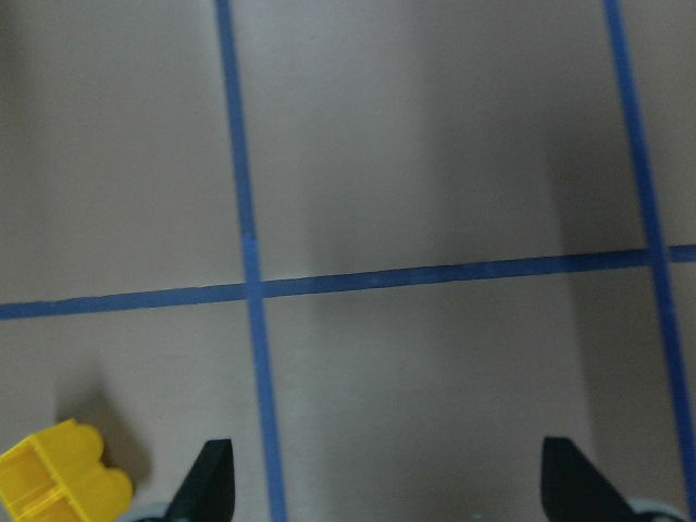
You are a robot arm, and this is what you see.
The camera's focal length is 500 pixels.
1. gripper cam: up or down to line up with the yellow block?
Down
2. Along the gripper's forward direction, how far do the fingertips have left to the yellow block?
Approx. 10 centimetres
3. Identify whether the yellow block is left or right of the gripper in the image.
Left
